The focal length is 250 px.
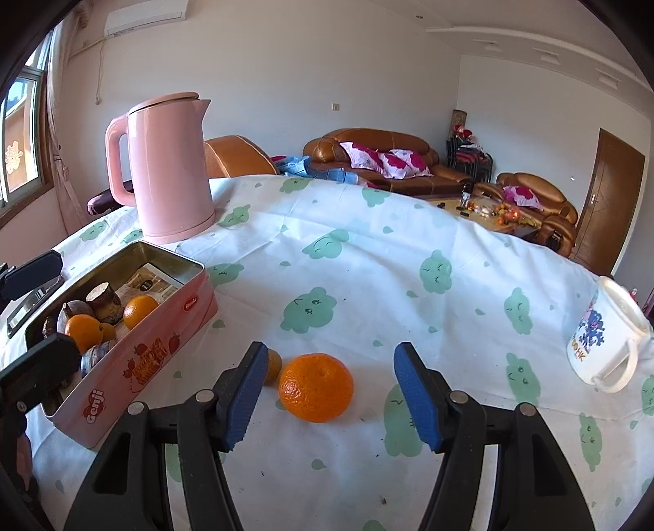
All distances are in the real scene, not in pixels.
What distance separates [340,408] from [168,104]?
40.1 centimetres

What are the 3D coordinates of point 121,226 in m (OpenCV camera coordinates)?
(-0.411, -0.108, 0.358)

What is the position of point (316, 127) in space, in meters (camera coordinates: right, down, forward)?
(-0.152, -1.687, 2.379)

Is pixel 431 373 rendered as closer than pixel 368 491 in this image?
Yes

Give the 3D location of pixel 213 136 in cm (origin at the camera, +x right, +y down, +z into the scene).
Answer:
(-109.5, -135.9, 188.2)

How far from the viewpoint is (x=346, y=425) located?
0.147 metres

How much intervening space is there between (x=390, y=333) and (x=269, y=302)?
11.7 cm

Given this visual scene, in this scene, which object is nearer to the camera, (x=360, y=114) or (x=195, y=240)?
(x=195, y=240)

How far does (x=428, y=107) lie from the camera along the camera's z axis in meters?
2.949

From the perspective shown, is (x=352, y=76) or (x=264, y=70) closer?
(x=264, y=70)

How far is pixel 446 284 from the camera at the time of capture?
28.1cm

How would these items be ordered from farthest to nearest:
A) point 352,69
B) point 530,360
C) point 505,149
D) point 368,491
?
point 505,149, point 352,69, point 530,360, point 368,491

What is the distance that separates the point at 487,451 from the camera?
4.77 inches

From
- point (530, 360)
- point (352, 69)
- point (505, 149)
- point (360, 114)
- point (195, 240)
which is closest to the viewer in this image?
point (530, 360)

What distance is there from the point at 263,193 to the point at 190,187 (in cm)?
12.3

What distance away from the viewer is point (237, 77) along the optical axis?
1651mm

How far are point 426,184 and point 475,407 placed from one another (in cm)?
273.4

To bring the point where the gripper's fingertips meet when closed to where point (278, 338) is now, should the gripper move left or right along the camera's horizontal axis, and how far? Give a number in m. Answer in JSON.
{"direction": "left", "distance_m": 0.044}

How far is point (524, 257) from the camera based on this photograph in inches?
10.29

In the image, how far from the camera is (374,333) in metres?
0.216

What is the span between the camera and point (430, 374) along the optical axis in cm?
8.7

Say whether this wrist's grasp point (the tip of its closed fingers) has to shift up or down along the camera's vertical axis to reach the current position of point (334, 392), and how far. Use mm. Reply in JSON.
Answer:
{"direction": "down", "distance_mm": 29}

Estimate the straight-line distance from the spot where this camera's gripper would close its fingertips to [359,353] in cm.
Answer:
7.5

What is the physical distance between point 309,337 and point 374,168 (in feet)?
7.578

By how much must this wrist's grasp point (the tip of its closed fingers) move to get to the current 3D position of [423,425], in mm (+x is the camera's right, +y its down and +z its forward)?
(31, 12, -58)

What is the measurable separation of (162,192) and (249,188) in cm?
15.6

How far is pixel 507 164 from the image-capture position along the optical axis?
2.891 meters
